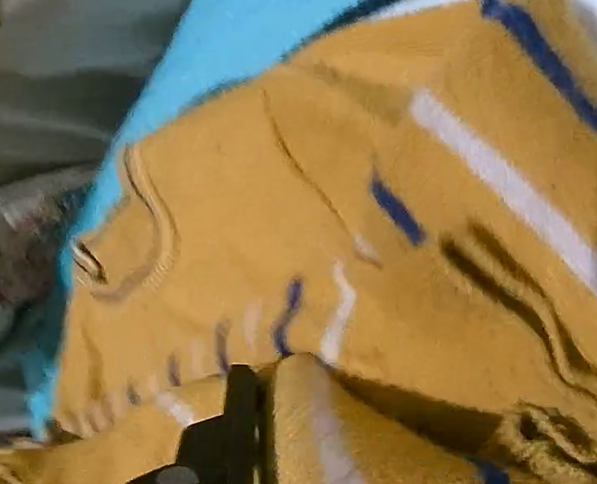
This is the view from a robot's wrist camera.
In this image, the depth of the point at (25, 304) is roughly 441 millimeters.
Between the point at (499, 300) and the point at (29, 29), the lens is nearest to the point at (499, 300).
As far as I can tell, the point at (491, 411) is 89 millimeters from the camera.
Straight-line distance, the point at (25, 304) to the point at (576, 436): 484 millimeters.
The point at (480, 469) has a depth from the camera of 75 millimeters.
The depth at the point at (576, 436) is 77 millimeters.
Along the camera's viewing axis, the point at (576, 371) is 78 millimeters out.
